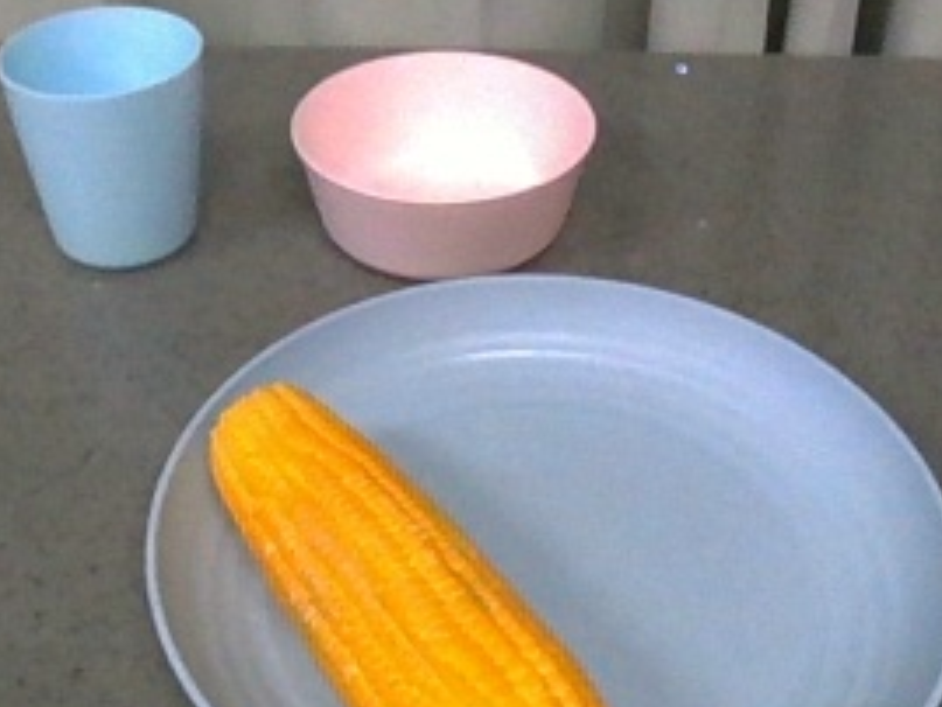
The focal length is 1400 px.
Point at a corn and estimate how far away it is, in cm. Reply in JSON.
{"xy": [471, 698], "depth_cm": 31.8}
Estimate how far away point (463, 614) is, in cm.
33.6
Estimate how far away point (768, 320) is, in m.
0.515
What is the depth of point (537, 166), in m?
0.573
